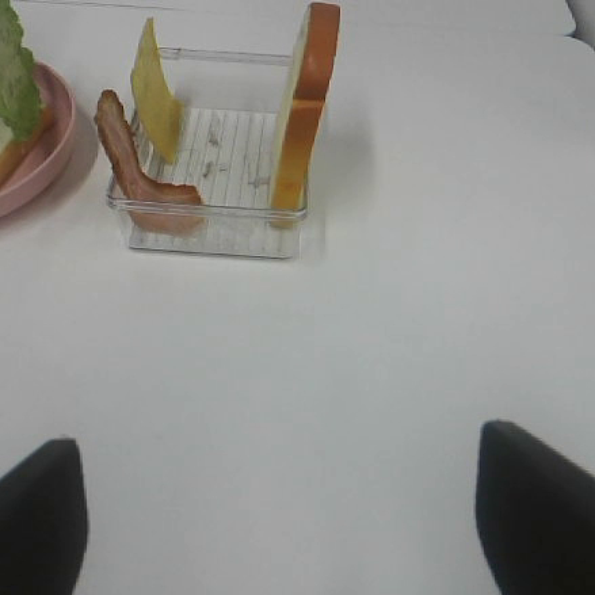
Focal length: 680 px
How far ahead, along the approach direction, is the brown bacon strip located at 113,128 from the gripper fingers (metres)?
0.350 m more.
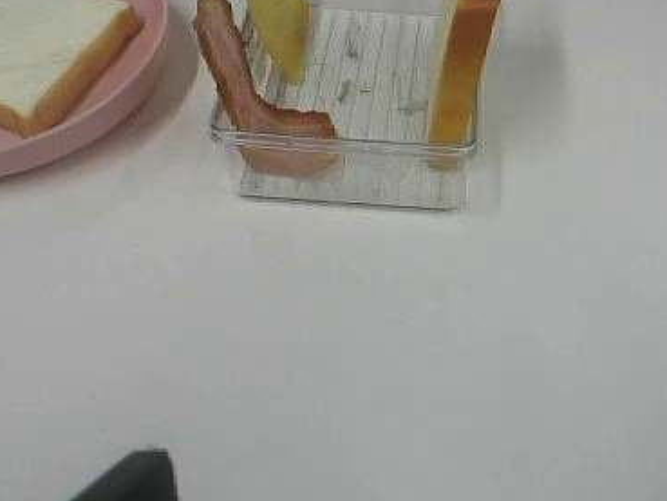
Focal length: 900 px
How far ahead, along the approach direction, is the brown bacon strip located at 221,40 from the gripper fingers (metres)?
0.352 m more.
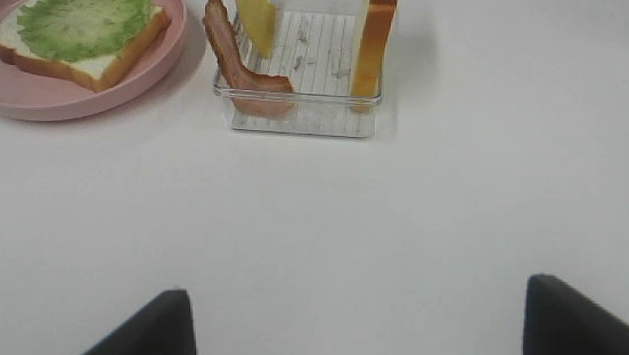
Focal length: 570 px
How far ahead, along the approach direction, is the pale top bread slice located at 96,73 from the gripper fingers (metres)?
0.380 m more.
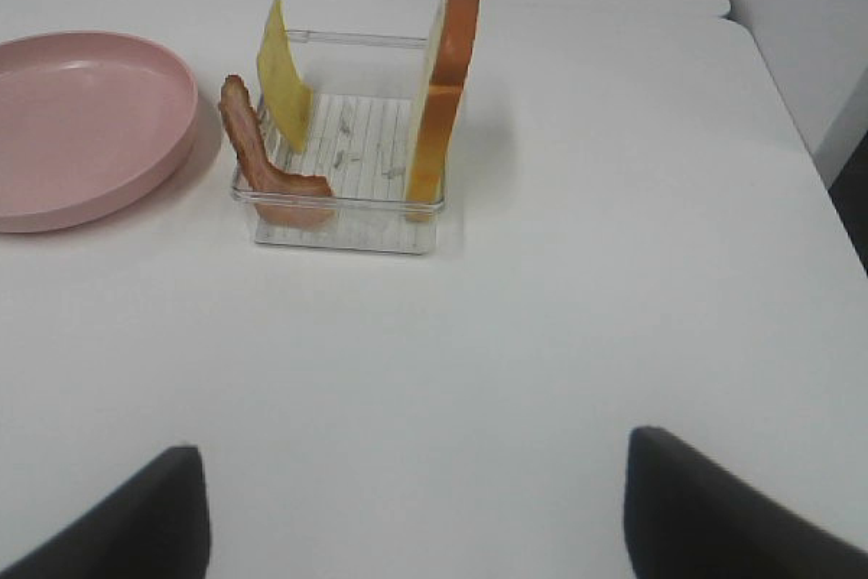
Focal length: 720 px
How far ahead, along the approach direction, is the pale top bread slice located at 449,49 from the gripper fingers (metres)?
0.330 m more.
